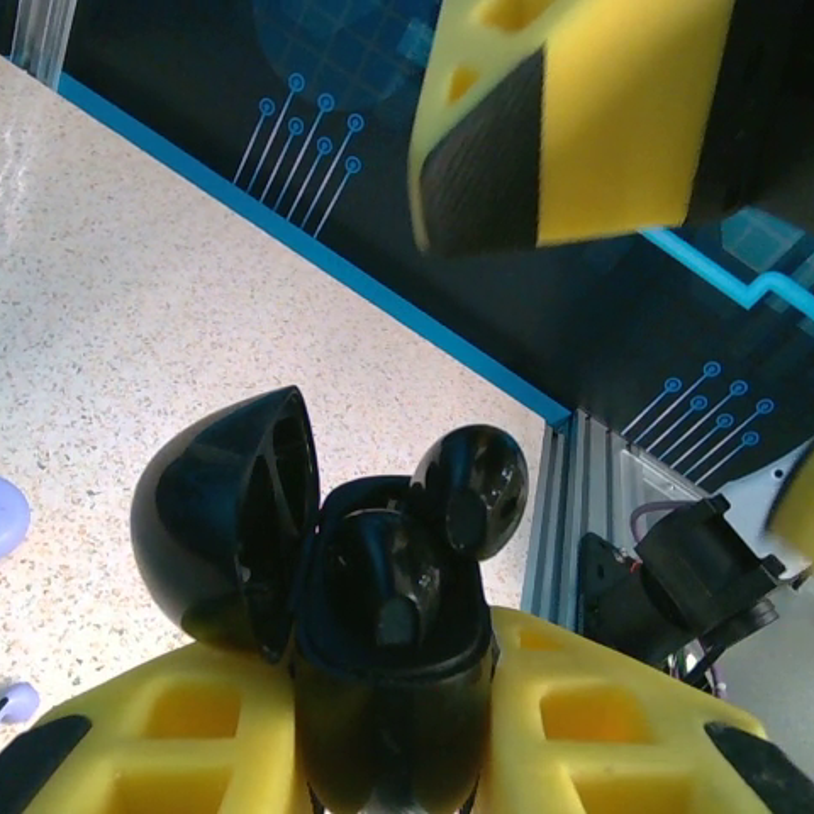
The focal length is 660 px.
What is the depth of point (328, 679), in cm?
6.0
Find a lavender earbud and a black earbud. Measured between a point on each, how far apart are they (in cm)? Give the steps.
Lavender earbud: pixel (17, 704), depth: about 28.1 cm
Black earbud: pixel (470, 484), depth: about 7.1 cm
Difference across the image: about 20.6 cm
Depth difference = 28.1 - 7.1 = 21.0 cm
Total distance = sqrt(difference across the image^2 + depth difference^2) = sqrt(20.6^2 + 21.0^2) = 29.4 cm
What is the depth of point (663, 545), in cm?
44.3
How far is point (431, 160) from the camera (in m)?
0.08
